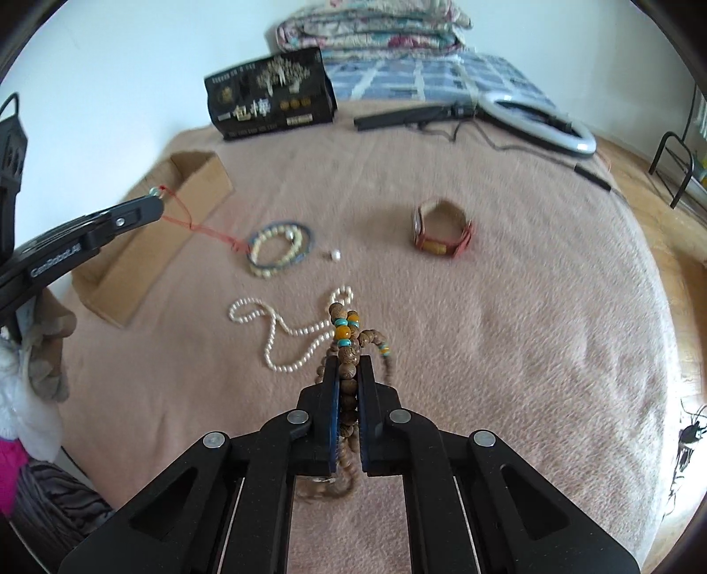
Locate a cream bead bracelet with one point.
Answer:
(279, 250)

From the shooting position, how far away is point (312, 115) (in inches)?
15.53

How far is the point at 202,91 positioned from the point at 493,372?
0.935 m

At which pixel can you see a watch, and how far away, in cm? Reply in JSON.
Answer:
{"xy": [442, 230], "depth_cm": 24.0}

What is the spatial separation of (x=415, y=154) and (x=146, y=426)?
1.447ft

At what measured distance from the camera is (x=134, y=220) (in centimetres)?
13.1

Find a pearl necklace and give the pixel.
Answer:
[283,329]

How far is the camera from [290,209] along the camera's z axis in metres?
0.292

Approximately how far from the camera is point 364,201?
27.9cm

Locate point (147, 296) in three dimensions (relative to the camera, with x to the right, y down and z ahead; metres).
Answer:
(-0.246, 0.004, 0.266)

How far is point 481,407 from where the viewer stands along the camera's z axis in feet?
0.523

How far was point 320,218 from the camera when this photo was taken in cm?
27.6

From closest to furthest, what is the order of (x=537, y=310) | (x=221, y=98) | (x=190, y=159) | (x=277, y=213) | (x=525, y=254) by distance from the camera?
(x=537, y=310) < (x=525, y=254) < (x=277, y=213) < (x=190, y=159) < (x=221, y=98)

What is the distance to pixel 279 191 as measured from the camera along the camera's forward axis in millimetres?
315

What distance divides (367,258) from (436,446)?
19.0cm

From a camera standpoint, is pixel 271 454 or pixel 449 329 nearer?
pixel 271 454

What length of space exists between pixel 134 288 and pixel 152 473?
206 mm

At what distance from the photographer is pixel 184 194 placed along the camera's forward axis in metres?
0.265

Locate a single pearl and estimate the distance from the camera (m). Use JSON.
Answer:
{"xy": [336, 255], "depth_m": 0.241}

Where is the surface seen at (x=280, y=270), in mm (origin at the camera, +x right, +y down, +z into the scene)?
(-63, -21, 247)

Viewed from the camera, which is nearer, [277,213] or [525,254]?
[525,254]
